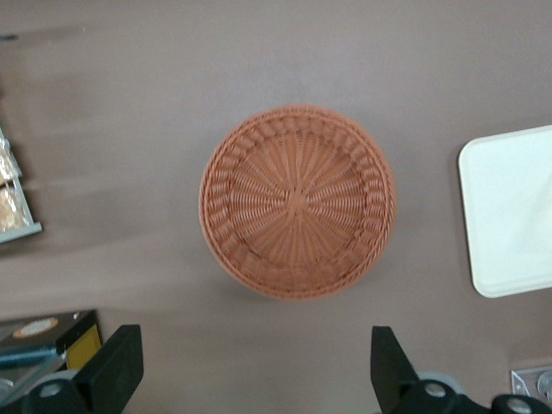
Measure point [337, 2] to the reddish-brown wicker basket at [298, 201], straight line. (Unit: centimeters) 31.3 centimeters
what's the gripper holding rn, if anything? The gripper isn't holding anything.
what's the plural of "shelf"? Shelves
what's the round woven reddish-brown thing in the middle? It's a wicker basket.
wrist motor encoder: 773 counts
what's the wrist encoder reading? 773 counts
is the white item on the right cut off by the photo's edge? Yes, it runs past the right edge.
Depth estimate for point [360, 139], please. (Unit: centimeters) 56.5 centimeters
